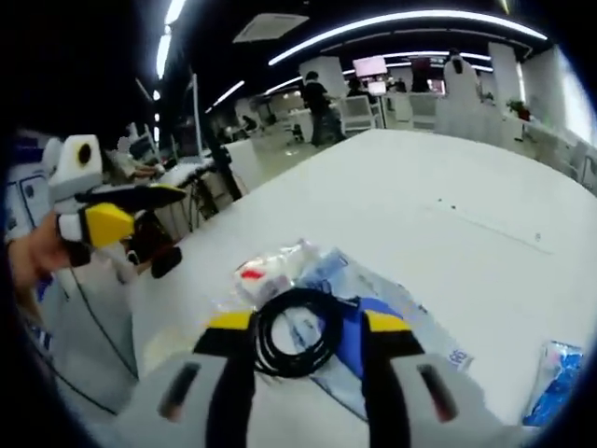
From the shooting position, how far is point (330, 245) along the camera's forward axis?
30.1cm

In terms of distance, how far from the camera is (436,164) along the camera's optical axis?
426mm

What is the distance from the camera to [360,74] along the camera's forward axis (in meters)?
2.50

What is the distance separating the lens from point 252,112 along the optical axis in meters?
4.78

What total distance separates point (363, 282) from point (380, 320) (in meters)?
0.14

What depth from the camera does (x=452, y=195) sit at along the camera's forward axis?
1.017ft

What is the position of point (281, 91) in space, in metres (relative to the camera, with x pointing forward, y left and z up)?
(4.541, 0.720, 3.871)

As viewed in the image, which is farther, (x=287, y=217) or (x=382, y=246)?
(x=287, y=217)

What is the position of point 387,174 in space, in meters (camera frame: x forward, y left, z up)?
(0.444, -0.200, 0.133)

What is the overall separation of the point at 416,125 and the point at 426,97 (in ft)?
1.32

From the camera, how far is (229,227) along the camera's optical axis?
0.44m

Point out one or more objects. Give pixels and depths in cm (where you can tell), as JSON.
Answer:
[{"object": "bag", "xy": [425, 338], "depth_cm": 14.1}, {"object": "table", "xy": [448, 177], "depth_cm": 36.5}, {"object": "cable", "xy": [297, 329]}]

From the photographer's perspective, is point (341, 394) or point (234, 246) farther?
point (234, 246)

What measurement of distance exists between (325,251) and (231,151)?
5.660 feet

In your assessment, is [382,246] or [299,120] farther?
[299,120]

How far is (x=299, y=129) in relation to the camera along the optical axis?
13.529ft

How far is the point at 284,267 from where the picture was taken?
22.8 centimetres

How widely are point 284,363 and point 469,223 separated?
1.103 feet
